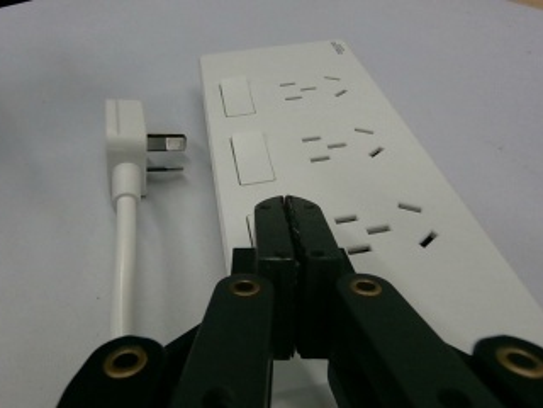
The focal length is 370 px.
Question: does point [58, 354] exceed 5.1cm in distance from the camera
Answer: yes

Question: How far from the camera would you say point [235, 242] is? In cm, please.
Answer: 10.0cm

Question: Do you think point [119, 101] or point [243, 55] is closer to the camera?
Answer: point [119, 101]

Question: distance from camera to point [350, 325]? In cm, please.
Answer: 6.4cm

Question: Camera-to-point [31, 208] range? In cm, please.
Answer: 16.3cm

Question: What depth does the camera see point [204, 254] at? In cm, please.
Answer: 14.6cm

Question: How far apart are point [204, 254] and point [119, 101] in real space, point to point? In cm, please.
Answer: 7.7cm

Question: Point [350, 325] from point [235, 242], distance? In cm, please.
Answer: 4.5cm

